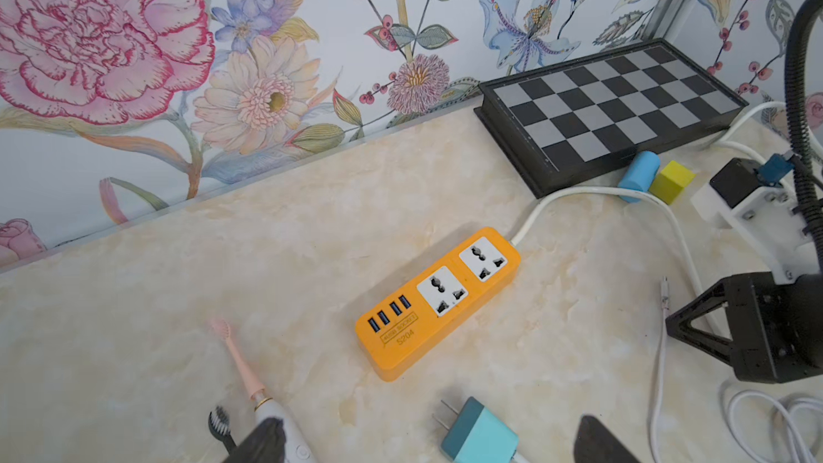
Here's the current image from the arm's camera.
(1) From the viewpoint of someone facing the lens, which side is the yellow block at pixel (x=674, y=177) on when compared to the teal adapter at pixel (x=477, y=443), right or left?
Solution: left
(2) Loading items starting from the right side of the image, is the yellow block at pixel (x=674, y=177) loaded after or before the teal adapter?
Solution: before
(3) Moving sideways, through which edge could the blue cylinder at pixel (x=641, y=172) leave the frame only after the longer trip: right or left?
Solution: left
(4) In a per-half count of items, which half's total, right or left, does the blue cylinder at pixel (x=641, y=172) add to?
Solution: right
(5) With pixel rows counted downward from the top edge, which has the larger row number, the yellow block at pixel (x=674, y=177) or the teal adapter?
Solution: the teal adapter
